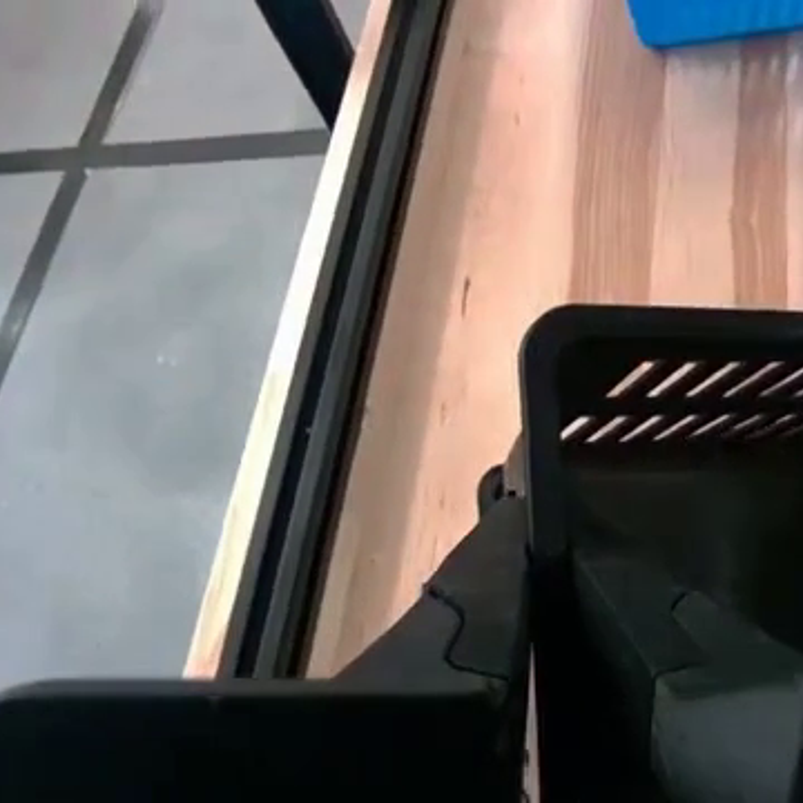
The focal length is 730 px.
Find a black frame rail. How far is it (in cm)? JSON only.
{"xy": [291, 538], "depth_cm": 22.5}
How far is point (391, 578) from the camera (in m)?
0.227
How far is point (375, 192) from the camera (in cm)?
27.2
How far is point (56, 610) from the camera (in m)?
1.262
